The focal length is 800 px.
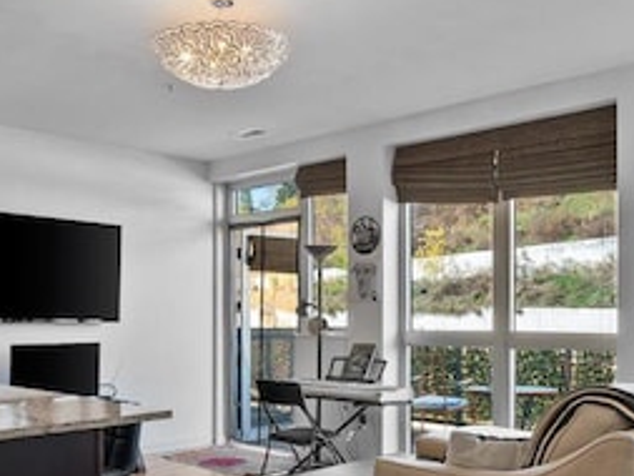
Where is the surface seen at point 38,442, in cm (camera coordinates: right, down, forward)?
(-89, 66, 248)

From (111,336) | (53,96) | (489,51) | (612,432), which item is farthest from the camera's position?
(111,336)

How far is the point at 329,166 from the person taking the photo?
6.38 meters

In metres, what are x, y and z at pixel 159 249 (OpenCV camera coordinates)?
(-1.37, 0.11, 6.86)

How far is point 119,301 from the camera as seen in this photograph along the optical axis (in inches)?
252

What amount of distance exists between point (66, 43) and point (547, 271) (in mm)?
3247

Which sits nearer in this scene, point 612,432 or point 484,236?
point 612,432

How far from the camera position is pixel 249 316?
23.6 ft

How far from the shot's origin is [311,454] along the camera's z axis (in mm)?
5417

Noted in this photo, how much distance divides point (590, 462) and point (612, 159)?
9.52ft

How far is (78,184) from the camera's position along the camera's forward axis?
633 cm

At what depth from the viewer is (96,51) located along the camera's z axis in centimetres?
432

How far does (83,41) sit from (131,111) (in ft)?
4.67

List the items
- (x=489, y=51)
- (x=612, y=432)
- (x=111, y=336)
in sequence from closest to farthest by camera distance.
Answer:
(x=612, y=432)
(x=489, y=51)
(x=111, y=336)

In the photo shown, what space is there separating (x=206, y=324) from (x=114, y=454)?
89.9 inches

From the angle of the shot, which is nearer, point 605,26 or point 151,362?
point 605,26

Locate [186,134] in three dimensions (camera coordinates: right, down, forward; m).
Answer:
(-1.02, -0.79, 6.24)

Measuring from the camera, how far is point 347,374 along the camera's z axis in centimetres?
560

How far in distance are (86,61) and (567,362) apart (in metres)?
3.43

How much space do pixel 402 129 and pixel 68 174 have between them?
8.58 ft

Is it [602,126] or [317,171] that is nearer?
[602,126]

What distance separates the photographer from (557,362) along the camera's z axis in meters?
5.13

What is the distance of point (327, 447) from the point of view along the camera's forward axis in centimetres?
558
